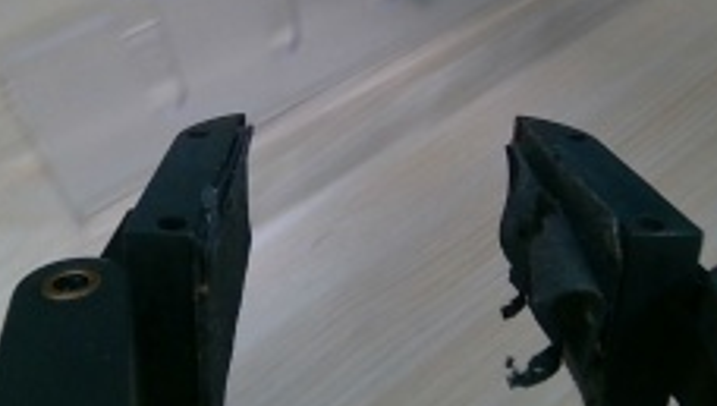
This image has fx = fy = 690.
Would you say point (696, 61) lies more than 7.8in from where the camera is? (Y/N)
Y
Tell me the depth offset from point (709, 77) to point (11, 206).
-1.8in
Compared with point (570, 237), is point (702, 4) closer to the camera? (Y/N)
N
